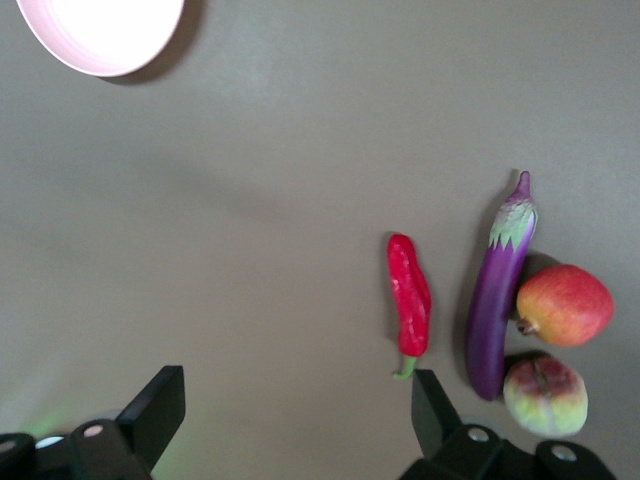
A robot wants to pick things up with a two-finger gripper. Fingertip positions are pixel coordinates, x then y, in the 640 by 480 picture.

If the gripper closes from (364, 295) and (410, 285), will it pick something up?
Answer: No

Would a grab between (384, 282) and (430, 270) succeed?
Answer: Yes

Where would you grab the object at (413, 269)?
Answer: [[384, 293], [439, 288]]

